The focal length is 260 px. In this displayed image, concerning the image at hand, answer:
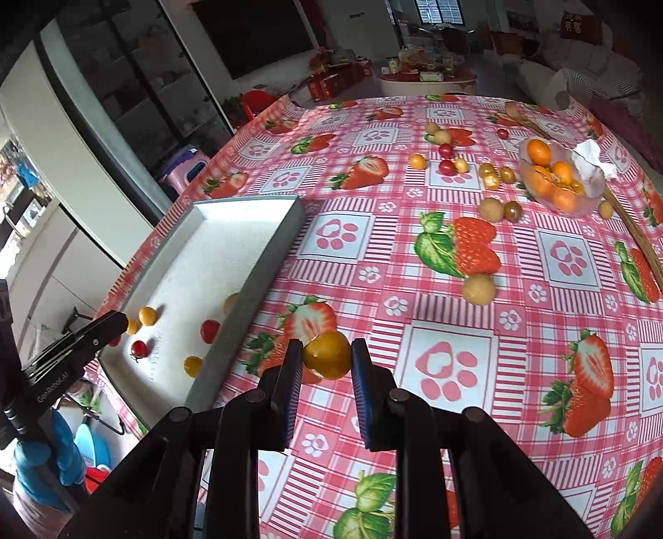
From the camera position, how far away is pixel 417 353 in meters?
0.17

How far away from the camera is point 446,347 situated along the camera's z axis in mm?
168

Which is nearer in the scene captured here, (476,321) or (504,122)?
(476,321)

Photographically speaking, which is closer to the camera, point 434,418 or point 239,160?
point 434,418

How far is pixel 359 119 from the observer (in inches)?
17.84

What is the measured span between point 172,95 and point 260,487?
210.6 centimetres

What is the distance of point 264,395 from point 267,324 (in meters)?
0.16

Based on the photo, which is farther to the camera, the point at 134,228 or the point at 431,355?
the point at 134,228

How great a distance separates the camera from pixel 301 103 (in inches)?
94.62

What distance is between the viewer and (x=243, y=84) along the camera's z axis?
73.80 inches

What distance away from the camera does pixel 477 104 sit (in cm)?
38.3

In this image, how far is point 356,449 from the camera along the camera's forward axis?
147mm

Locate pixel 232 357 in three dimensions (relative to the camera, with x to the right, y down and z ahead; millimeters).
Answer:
(-83, 67, 214)

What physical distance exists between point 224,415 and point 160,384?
22.9 cm

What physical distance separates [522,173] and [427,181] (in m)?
0.12

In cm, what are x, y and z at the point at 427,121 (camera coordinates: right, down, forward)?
(19.1, -30.2, 37.7)

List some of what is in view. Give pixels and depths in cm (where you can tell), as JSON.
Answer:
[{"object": "glass bowl", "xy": [560, 178]}, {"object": "table", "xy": [456, 357], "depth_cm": 16.2}, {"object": "yellow tomato", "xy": [326, 355], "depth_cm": 11.0}]

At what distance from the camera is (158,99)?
1110 mm
